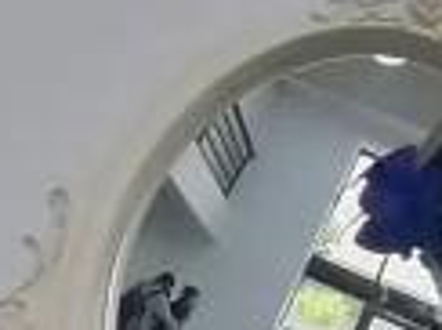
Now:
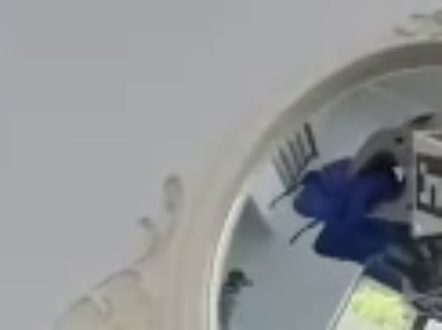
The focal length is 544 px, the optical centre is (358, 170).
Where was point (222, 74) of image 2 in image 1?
[119, 70]
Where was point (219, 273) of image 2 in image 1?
[114, 297]
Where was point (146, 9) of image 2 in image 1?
[38, 1]
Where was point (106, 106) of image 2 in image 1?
out of view
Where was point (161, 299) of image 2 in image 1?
out of view
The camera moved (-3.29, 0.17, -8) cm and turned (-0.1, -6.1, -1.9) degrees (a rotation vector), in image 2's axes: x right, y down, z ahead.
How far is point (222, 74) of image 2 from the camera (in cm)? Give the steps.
Same point in image 1: (119, 70)
Lens distortion: too large to triangulate
Depth by eye ≈ 76.4 cm
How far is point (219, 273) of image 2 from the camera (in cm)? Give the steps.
Same point in image 1: (114, 297)
Lens distortion: too large to triangulate
Depth by eye ≈ 65.5 cm
